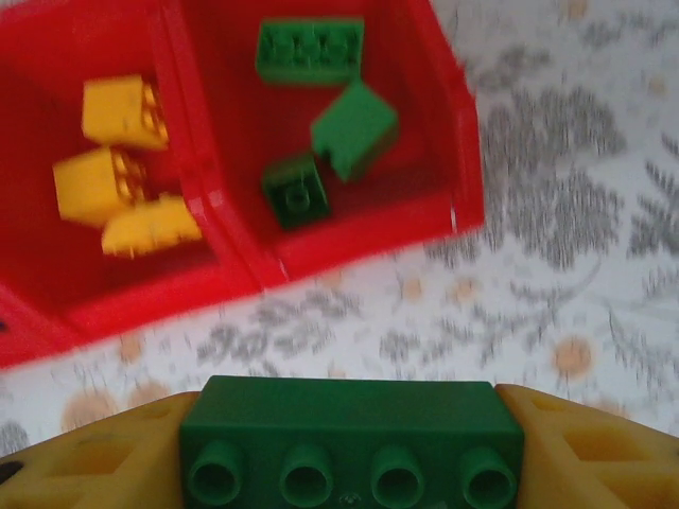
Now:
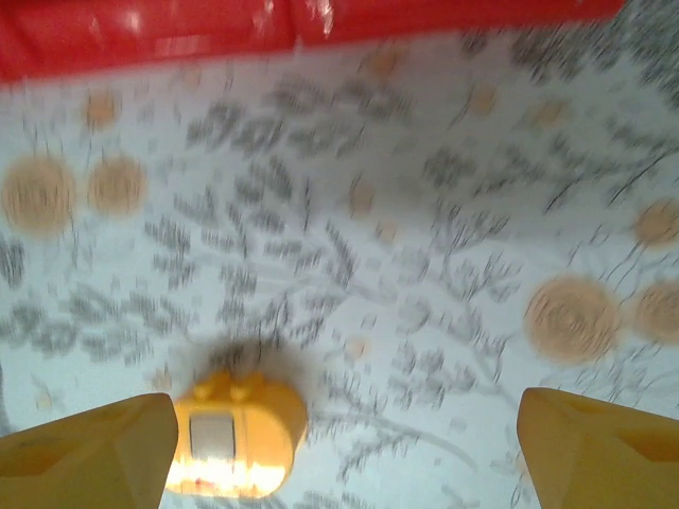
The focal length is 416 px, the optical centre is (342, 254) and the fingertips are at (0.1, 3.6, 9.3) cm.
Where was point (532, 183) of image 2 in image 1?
[465, 346]
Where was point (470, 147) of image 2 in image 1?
[411, 326]
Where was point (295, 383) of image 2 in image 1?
out of view
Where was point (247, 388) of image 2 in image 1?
out of view
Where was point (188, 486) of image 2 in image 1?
out of view
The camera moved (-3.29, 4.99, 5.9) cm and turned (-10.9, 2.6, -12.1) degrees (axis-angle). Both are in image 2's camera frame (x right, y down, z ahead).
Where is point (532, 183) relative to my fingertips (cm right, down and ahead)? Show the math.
In image 1: (465, 346)
Lens distortion: small
Corrected for the turn = (465, 346) rotated by (10.9, -2.6, 12.1) degrees = (429, 286)
Parallax in x = 429 - 532 = -103 px
Pixels from centre = 429 - 342 = 87 px
Depth = (focal length · move right - pixels from centre · move ahead) / parallax = (416 · (-3.29) - 87 · 5.9) / (-103) = (-1368.64 - 513.3) / (-103) = -1881.94 / (-103) = 18.3 cm
Right of the camera = (x - centre x) · depth / focal length = (532 - 342) · 18.3 / 416 = 8.4 cm
Down from the camera = (y - centre y) · depth / focal length = (183 - 254) · 18.3 / 416 = -3.1 cm
From the fingertips = (right, down, depth) - fingertips = (8.4, -3.1, 18.3) - (0.1, 3.6, 9.3) = (8.3, -6.7, 9.0) cm
Would closing now pinch that exact spot? no
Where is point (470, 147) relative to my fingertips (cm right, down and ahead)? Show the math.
In image 1: (411, 326)
Lens distortion: small
Corrected for the turn = (411, 326) rotated by (10.9, -2.6, 12.1) degrees = (383, 257)
Parallax in y = 257 - 147 = 110 px
Pixels from centre = 257 - 254 = 3 px
Depth = (focal length · move down - pixels from centre · move ahead) / parallax = (416 · 4.99 - 3 · 5.9) / 110 = (2075.84 - 17.7) / 110 = 2058.14 / 110 = 18.7 cm
Right of the camera = (x - centre x) · depth / focal length = (470 - 342) · 18.7 / 416 = 5.8 cm
Down from the camera = (y - centre y) · depth / focal length = (147 - 254) · 18.7 / 416 = -4.8 cm
From the fingertips = (right, down, depth) - fingertips = (5.8, -4.8, 18.7) - (0.1, 3.6, 9.3) = (5.7, -8.4, 9.4) cm
Would closing now pinch that exact spot? no
